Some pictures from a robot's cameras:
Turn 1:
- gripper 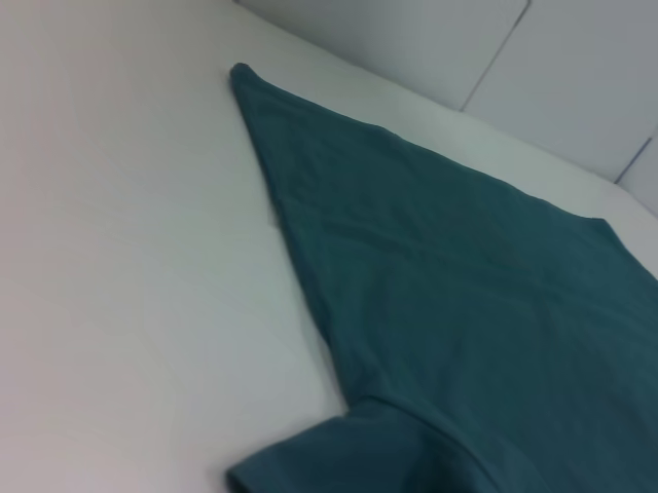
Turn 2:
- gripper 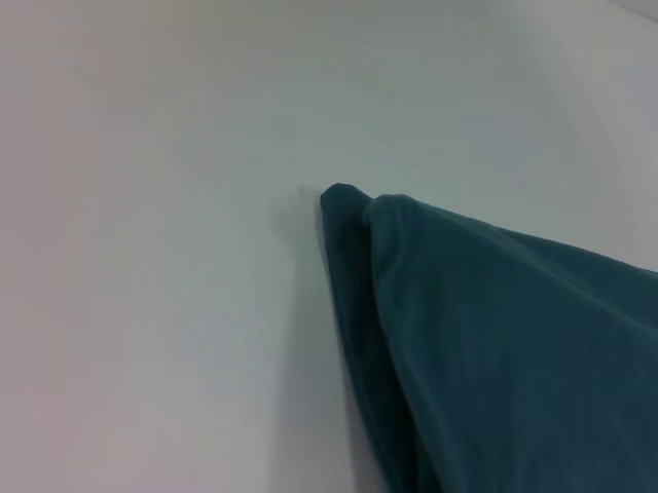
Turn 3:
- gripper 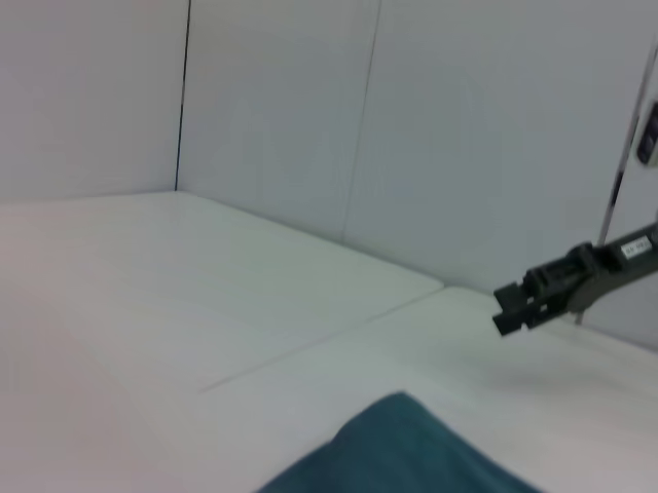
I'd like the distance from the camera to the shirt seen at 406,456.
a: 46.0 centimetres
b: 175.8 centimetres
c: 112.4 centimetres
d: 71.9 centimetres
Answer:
a
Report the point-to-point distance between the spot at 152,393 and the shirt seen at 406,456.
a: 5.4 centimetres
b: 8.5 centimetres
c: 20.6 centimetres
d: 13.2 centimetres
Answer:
c
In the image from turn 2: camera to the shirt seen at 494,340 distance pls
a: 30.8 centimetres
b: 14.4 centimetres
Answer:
a
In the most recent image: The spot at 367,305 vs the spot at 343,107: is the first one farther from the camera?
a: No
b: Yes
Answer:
a
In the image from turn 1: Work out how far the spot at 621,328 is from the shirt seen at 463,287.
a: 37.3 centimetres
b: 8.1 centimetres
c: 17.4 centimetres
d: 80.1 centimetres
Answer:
c
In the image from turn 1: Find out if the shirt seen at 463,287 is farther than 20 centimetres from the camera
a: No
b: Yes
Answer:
b
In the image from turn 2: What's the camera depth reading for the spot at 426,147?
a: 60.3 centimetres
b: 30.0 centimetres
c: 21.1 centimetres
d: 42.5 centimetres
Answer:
d
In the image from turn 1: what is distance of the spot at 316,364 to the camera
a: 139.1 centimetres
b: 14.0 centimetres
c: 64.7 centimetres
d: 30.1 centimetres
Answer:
d
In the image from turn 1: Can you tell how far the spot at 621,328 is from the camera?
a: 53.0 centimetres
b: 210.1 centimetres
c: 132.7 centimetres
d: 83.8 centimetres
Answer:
a
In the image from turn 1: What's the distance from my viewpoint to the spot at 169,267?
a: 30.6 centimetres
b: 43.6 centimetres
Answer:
a
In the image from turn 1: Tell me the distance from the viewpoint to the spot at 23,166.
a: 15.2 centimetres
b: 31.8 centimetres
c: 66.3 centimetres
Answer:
b
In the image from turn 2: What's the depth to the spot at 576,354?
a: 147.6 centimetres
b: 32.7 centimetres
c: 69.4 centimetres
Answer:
b
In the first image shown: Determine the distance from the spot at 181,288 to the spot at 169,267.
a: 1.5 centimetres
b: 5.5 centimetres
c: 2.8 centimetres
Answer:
a
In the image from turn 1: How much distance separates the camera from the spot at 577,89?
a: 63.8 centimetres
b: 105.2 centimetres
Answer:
b
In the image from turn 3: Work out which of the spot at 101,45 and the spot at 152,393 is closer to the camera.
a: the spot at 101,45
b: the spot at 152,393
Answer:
b
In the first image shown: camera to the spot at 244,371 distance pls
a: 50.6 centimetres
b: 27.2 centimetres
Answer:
b
